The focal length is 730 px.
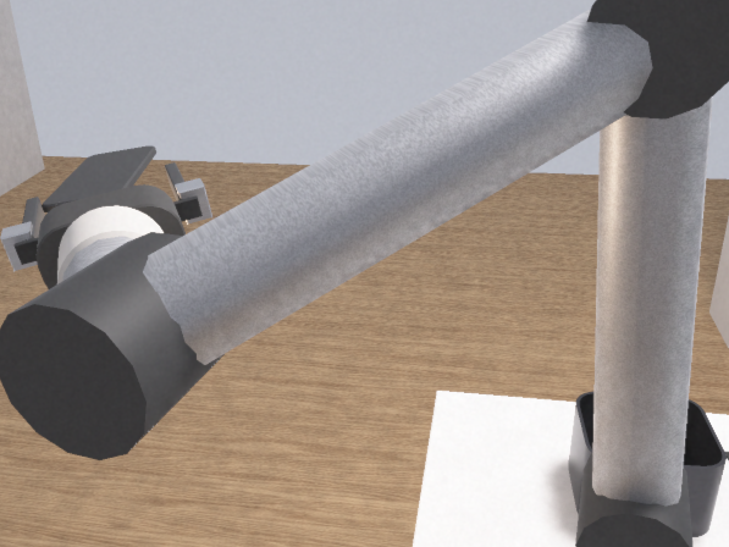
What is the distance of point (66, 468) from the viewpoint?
230.4 centimetres

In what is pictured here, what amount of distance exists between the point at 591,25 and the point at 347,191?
0.170 m

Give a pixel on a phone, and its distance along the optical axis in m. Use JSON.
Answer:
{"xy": [101, 175], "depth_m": 0.659}

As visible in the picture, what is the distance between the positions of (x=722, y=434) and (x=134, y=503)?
174.7 centimetres

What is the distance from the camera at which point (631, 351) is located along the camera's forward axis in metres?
0.498

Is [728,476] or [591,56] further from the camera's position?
[728,476]

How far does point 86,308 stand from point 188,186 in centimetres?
24.4

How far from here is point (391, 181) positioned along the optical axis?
0.378m

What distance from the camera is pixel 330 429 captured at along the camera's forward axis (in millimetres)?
2462

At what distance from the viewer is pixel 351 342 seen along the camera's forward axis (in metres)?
2.984

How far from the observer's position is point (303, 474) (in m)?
2.257

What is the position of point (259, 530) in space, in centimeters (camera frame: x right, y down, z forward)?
(-29.4, 71.8, 204.7)

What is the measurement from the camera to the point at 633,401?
0.512 meters

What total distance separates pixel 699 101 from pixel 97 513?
211.5cm

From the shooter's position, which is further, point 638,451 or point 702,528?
point 702,528

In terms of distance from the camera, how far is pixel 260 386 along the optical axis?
270.4 cm

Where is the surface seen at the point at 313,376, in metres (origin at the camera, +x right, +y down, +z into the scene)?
(-0.193, 0.388, 2.757)

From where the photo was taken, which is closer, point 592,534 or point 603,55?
point 603,55
